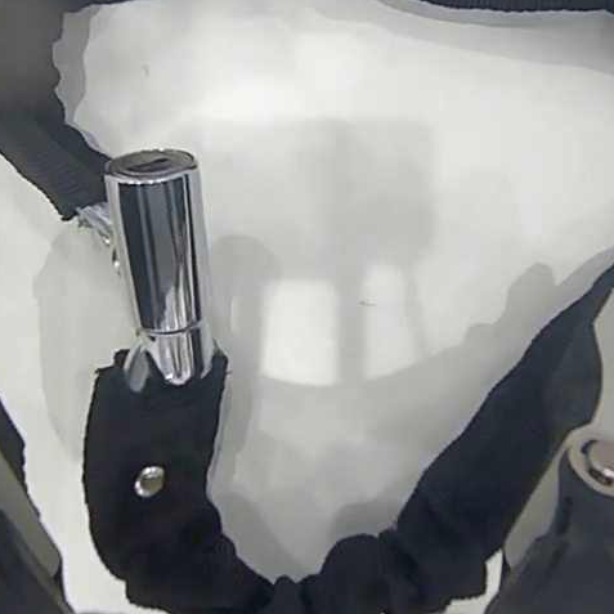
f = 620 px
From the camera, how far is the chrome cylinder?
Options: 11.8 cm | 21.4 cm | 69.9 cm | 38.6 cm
11.8 cm
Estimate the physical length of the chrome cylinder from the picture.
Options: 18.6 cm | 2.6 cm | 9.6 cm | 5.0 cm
5.0 cm
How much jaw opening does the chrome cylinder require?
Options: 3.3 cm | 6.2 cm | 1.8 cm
1.8 cm
